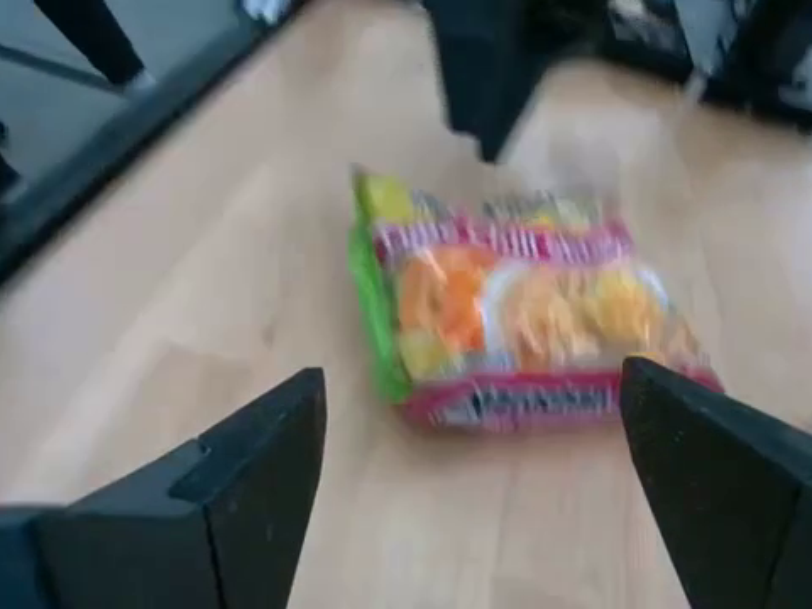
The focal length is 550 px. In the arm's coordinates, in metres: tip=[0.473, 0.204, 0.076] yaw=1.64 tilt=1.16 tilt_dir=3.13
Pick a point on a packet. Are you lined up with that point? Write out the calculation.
Packet: pixel (511, 296)
Where the gripper would land, going straight down: (398, 546)
Gap right in the picture: about 0.031 m
Gap up in the picture: about 0.072 m
Picture right, in the arm's axes = (cos(yaw), sin(yaw)) = (cos(1.64), sin(1.64)) = (-0.069, 0.998)
Picture up, in the arm's axes = (-sin(yaw), cos(yaw)) = (-0.998, -0.069)
Move = gap right * picture right + gap up * picture up = 0.031 * (-0.069, 0.998) + 0.072 * (-0.998, -0.069) = (-0.074, 0.026) m
New position = tip + move = (0.473, 0.204) + (-0.074, 0.026) = (0.399, 0.230) m
Distance to move = sqrt((-0.074)^2 + 0.026^2) = 0.078 m
Lined up (within 0.02 m)? 0.078 >= 0.02, so no
